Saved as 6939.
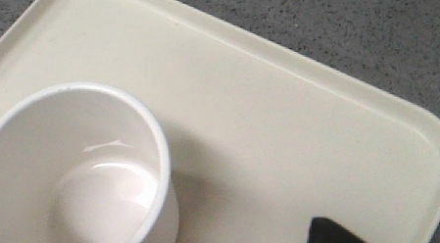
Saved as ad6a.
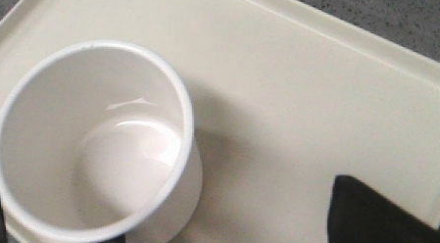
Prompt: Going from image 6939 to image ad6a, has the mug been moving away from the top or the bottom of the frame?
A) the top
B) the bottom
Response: B

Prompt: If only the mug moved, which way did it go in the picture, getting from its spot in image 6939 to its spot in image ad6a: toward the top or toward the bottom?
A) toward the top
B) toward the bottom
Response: A

